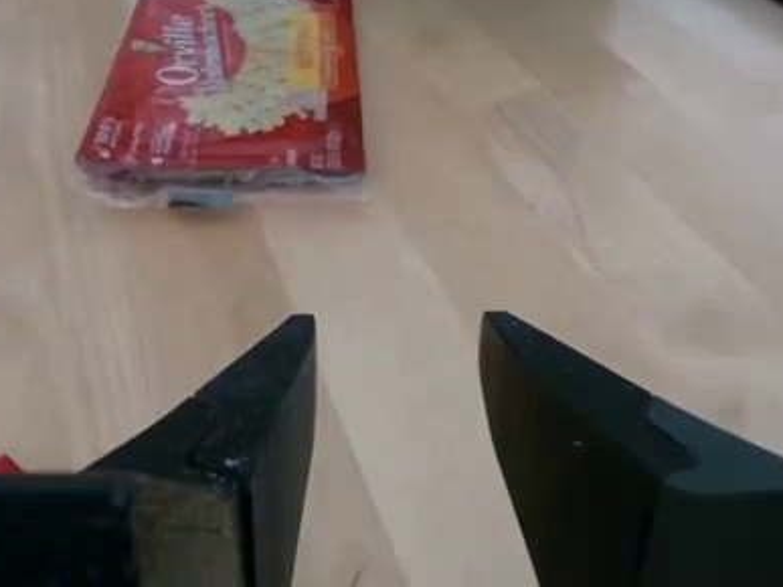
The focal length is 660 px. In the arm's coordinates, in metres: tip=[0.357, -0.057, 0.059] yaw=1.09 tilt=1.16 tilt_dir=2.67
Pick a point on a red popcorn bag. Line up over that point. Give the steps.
Red popcorn bag: pixel (229, 108)
Going straight down, the gripper lands at: (384, 513)
Error right in the image ≈ -0.052 m
Error up in the image ≈ 0.152 m
Image right, in the arm's axes = (cos(yaw), sin(yaw)) = (cos(1.09), sin(1.09)) = (0.462, 0.887)
Image up, in the arm's axes = (-sin(yaw), cos(yaw)) = (-0.887, 0.462)
Move = error right × image right + error up × image up = -0.052 × (0.462, 0.887) + 0.152 × (-0.887, 0.462) = (-0.159, 0.024) m
New position = tip + move = (0.357, -0.057) + (-0.159, 0.024) = (0.198, -0.033) m
Length of the move = √((-0.159)² + 0.024²) = 0.161 m
Already lined up (within 0.02 m)? 0.161 ≥ 0.02, so no
